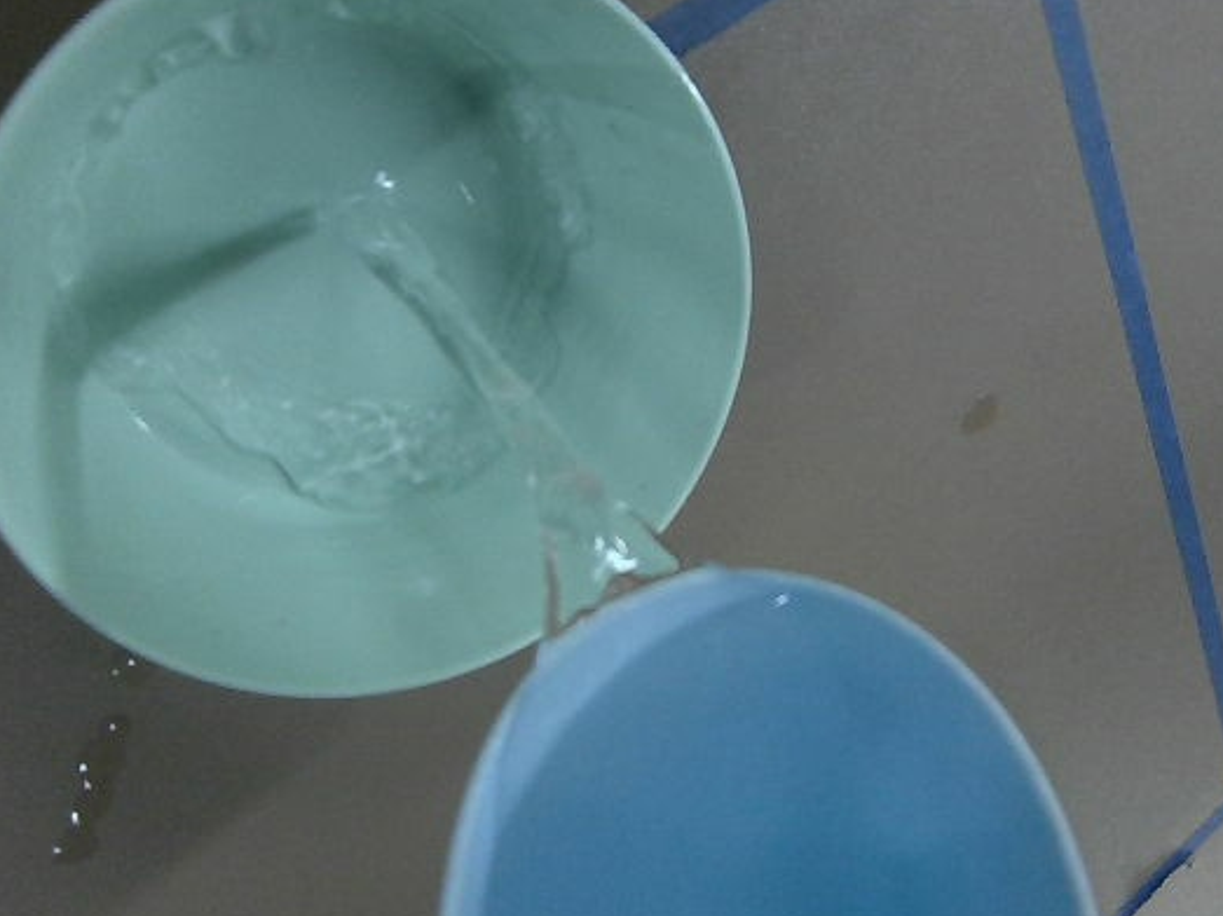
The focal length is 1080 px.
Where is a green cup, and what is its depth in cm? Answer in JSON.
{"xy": [221, 441], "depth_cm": 19.4}
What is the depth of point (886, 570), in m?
0.296
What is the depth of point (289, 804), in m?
0.231
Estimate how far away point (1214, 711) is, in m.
0.403
